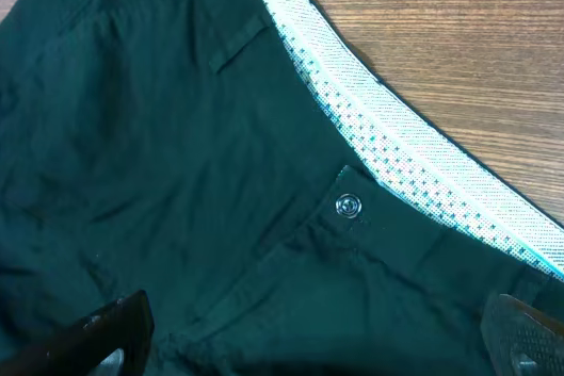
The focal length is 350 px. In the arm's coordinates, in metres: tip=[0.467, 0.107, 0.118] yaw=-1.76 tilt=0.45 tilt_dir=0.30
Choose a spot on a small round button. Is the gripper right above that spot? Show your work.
Small round button: at (348, 203)
Going straight down, the gripper lands at: (370, 232)
Offset right in the image ≈ -0.014 m
Offset up in the image ≈ 0.018 m
Image right, in the arm's axes = (cos(yaw), sin(yaw)) = (cos(-1.76), sin(-1.76)) = (-0.188, -0.982)
Image up, in the arm's axes = (-sin(yaw), cos(yaw)) = (0.982, -0.188)
Move = offset right * image right + offset up * image up = -0.014 * (-0.188, -0.982) + 0.018 * (0.982, -0.188) = (0.020, 0.010) m
Goal = tip + move = (0.467, 0.107) + (0.020, 0.010) = (0.487, 0.117) m
Distance to move = sqrt(0.020^2 + 0.010^2) = 0.022 m
Lined up (within 0.02 m)? 0.022 >= 0.02, so no
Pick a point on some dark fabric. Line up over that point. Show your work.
Dark fabric: at (175, 164)
Going straight down, the gripper lands at: (370, 232)
Offset right in the image ≈ -0.142 m
Offset up in the image ≈ 0.043 m
Image right, in the arm's axes = (cos(yaw), sin(yaw)) = (cos(-1.76), sin(-1.76)) = (-0.188, -0.982)
Image up, in the arm's axes = (-sin(yaw), cos(yaw)) = (0.982, -0.188)
Move = offset right * image right + offset up * image up = -0.142 * (-0.188, -0.982) + 0.043 * (0.982, -0.188) = (0.069, 0.131) m
Goal = tip + move = (0.467, 0.107) + (0.069, 0.131) = (0.536, 0.238) m
Distance to move = sqrt(0.069^2 + 0.131^2) = 0.148 m
Lined up before the move (within 0.02 m)? 0.148 >= 0.02, so no
